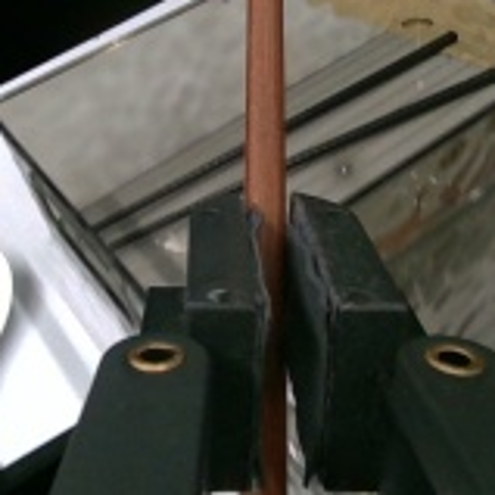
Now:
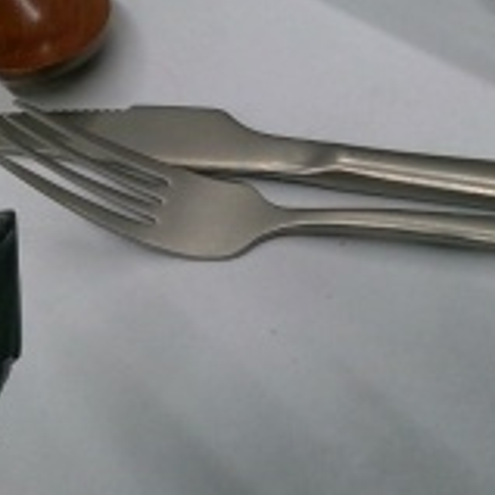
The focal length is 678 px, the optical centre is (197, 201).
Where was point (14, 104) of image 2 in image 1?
out of view
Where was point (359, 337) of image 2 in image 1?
out of view
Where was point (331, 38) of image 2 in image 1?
out of view
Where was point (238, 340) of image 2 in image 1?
out of view
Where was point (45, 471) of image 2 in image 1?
out of view
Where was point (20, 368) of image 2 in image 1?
out of view
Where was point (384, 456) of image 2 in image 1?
out of view
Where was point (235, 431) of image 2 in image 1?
out of view
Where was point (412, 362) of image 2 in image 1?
out of view
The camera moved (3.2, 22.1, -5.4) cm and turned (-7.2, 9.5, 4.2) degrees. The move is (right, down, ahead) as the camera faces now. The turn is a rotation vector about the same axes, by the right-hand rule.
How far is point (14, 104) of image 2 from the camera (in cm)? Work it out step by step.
Match in image 1: out of view, so can't triangulate
Estimated depth ~ 19.1 cm
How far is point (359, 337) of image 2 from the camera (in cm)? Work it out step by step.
Match in image 1: out of view, so can't triangulate
Estimated depth ~ 13.5 cm
